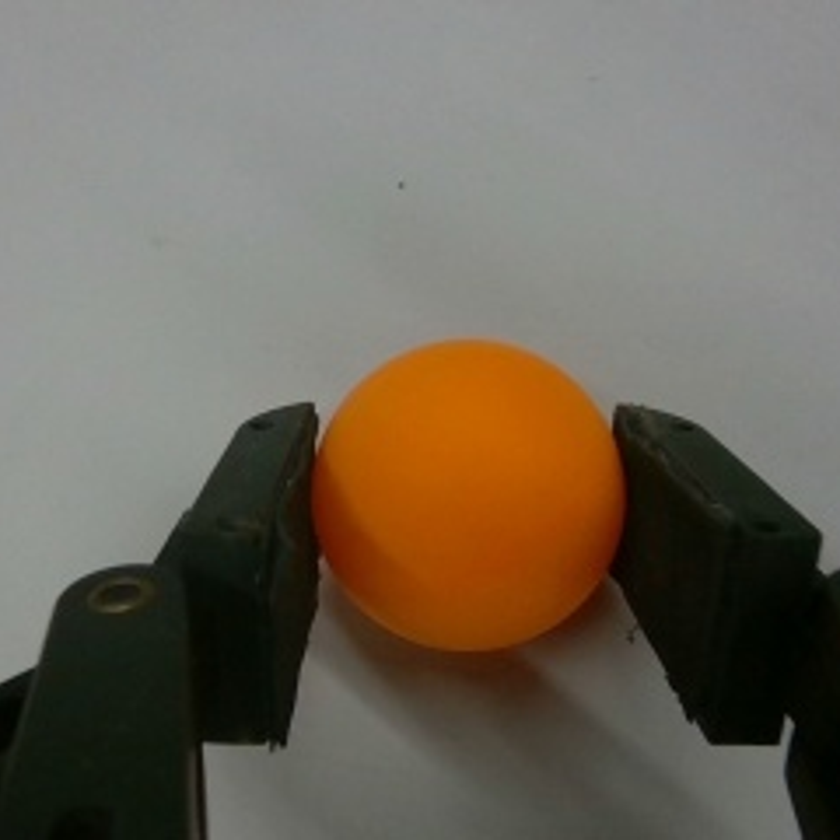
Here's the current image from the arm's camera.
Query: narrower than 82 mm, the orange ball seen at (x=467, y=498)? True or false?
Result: true
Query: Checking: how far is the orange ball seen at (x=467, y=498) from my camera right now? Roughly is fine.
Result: 80 mm
